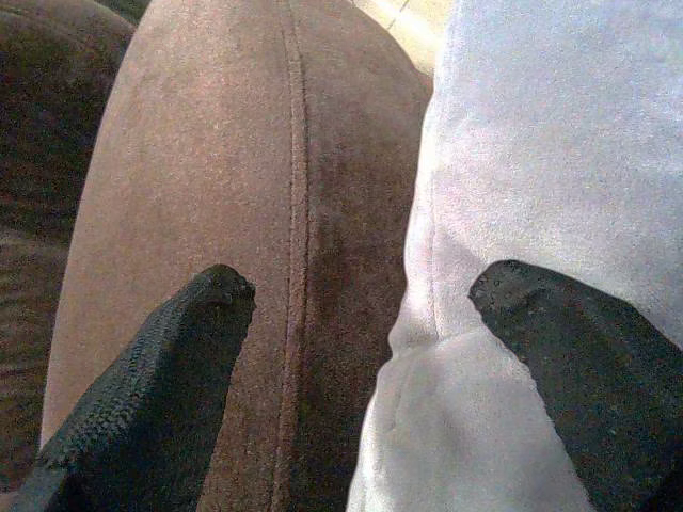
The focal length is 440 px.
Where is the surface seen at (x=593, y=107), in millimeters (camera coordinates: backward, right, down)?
(-119, 68, -41)

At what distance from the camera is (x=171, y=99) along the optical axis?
0.797ft

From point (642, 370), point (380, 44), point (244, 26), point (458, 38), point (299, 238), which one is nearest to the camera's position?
point (642, 370)

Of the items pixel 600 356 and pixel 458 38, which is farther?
pixel 458 38

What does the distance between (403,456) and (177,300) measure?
6.9 centimetres

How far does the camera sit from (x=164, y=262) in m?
0.20

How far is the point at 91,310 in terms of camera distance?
0.766 ft

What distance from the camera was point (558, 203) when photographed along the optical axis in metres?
0.11

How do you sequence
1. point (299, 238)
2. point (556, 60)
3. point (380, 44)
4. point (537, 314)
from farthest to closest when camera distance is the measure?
point (380, 44)
point (299, 238)
point (556, 60)
point (537, 314)

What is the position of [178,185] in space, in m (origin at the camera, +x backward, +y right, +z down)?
(-0.211, -0.080, -0.034)

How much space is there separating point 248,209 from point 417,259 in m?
0.09

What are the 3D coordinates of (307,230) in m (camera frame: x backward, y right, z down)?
(-0.198, -0.017, -0.011)

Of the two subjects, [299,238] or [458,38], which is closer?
[458,38]

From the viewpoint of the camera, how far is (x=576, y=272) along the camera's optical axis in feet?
0.33

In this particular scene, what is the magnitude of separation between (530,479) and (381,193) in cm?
16.5

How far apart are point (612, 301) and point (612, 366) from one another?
1.3 cm

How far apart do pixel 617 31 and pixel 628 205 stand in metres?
0.06

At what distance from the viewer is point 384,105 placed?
27.6cm

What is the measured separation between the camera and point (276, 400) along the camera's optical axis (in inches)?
6.55

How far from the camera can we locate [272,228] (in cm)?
19.3

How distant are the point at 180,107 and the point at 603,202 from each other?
0.688ft

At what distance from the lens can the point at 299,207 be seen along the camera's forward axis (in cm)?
20.1

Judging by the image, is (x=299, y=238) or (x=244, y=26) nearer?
(x=299, y=238)
